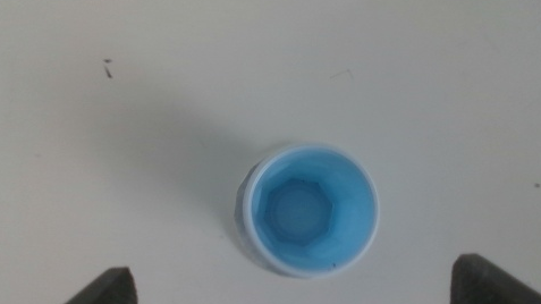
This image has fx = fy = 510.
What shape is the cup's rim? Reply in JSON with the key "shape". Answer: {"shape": "round"}
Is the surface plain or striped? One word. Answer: Plain
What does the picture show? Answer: A cup with a blue inside and a pale rim stands on a plain light surface, seen from above, with dark gripper tips at the bottom corners.
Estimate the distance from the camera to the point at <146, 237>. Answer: roughly 0.340 meters
